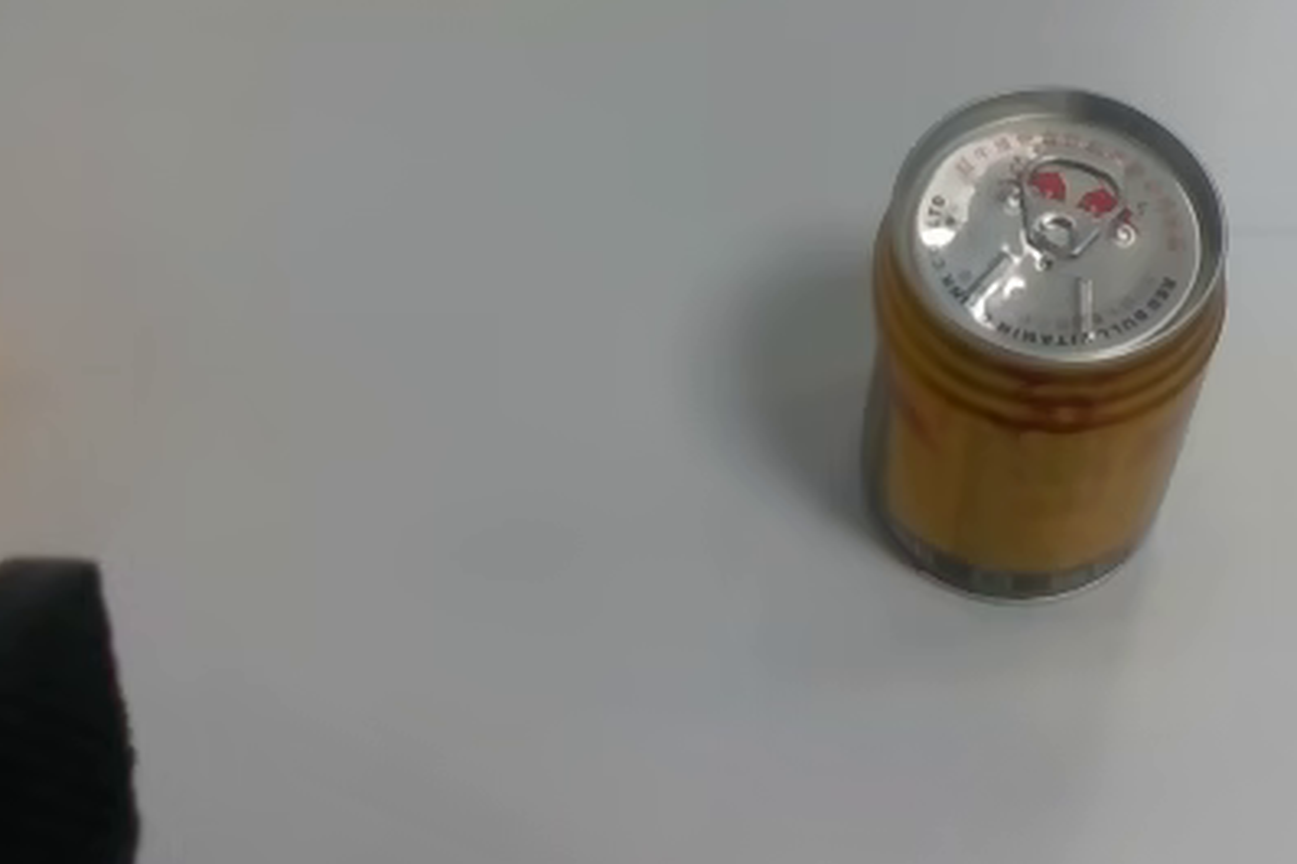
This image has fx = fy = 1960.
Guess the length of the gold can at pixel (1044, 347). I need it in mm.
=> I'd say 103 millimeters.
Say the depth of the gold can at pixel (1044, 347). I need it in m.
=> It's about 0.335 meters away.
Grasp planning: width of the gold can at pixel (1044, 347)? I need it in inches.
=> Best guess: 2.4 inches.
